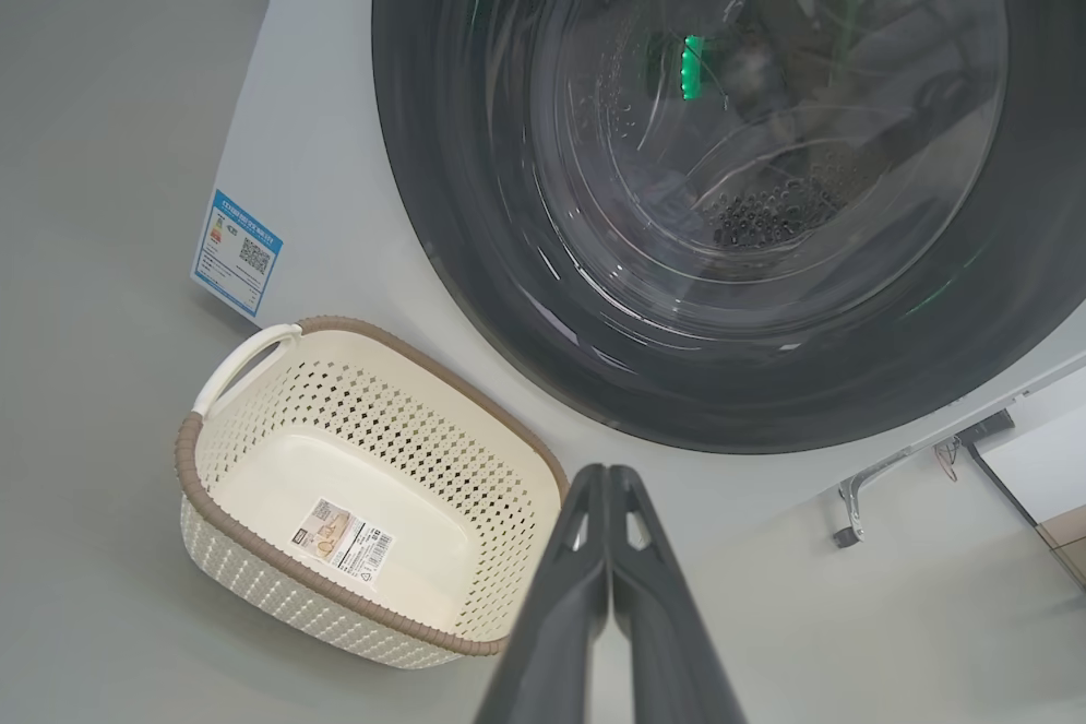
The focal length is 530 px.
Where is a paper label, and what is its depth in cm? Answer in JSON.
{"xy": [351, 544], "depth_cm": 48.8}
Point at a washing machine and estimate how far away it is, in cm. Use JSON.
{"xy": [973, 184], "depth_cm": 33.4}
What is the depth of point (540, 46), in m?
0.363
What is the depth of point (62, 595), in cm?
33.9
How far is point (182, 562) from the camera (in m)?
0.404
